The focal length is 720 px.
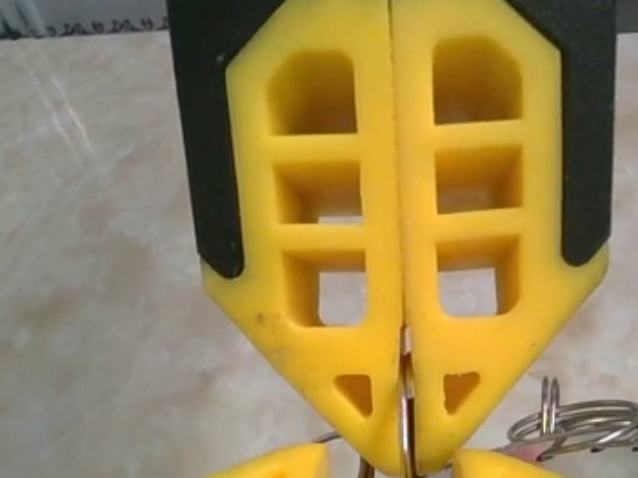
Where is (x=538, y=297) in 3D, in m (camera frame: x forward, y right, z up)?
(0.086, 0.027, -0.007)

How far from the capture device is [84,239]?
0.517 m

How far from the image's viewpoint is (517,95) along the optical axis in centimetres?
8.3

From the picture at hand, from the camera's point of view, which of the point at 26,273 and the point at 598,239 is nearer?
the point at 598,239

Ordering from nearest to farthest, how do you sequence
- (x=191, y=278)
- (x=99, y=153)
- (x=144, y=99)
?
(x=191, y=278) → (x=99, y=153) → (x=144, y=99)

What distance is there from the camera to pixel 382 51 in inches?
3.24

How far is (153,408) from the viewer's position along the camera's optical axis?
0.407 meters

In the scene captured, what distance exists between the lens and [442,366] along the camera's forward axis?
3.52 inches

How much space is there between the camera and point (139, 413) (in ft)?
1.332

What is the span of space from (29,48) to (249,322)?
72.6 cm

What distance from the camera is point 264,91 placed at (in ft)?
0.280

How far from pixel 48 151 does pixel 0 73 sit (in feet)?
0.525

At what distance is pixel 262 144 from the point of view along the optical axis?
0.284ft

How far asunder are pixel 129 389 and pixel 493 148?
1.217ft

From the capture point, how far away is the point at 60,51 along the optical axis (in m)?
0.717

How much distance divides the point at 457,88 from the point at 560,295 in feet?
0.096

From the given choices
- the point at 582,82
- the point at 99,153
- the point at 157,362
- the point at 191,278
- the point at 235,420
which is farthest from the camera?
the point at 99,153

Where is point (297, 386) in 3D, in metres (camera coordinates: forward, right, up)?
(0.093, -0.003, -0.019)

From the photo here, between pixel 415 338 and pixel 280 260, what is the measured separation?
0.019m

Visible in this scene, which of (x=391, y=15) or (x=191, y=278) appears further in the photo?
(x=191, y=278)

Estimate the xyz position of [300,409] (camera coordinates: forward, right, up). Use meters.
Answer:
(0.386, -0.009, -0.091)

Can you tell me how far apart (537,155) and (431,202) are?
0.54 inches

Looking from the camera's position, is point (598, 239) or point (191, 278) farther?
point (191, 278)
